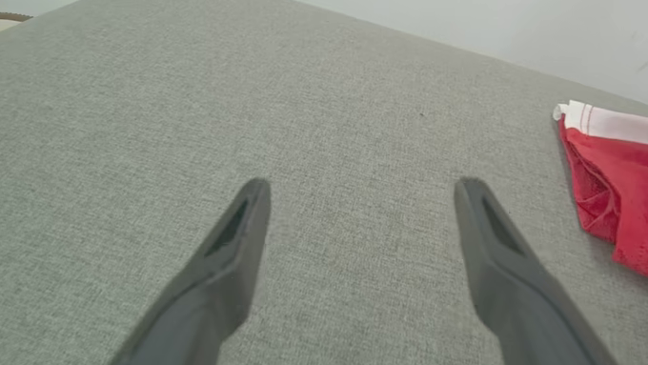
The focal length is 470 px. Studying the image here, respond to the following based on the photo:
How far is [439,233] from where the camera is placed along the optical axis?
221 millimetres

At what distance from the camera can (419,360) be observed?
179 mm

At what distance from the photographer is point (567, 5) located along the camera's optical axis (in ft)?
1.748

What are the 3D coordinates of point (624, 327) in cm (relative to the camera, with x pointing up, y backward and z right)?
(-6.4, -19.8, 13.1)

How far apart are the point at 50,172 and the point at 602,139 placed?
1.019 ft

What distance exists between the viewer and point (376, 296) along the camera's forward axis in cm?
19.4

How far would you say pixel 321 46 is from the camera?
357mm

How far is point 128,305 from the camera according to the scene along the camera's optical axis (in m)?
0.180

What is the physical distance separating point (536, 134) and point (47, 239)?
0.916 feet

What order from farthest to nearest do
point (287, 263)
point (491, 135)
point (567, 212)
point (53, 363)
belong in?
point (491, 135) → point (567, 212) → point (287, 263) → point (53, 363)

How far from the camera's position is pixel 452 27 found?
579mm

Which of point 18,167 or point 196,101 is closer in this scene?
point 18,167

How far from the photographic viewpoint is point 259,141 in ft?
0.825

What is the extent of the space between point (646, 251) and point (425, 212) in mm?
108

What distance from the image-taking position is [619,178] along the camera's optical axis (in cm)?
24.9

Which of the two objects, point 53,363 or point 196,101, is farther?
point 196,101

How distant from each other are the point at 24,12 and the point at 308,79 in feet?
2.087

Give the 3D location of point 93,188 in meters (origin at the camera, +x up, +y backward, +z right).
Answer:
(-0.002, -0.215, -0.104)

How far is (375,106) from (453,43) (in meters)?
0.350

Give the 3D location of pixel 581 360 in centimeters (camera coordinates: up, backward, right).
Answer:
(-2.5, -6.3, 3.5)

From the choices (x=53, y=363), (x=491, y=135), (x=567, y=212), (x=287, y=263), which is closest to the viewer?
(x=53, y=363)

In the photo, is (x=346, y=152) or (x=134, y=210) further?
(x=346, y=152)

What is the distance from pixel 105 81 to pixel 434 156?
7.78 inches
